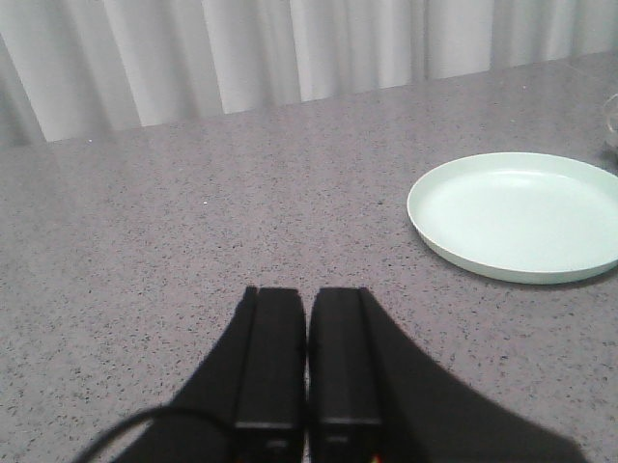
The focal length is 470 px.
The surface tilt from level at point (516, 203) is 1°.
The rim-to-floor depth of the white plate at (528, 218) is 1.7 cm.
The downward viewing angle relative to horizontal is 34°.
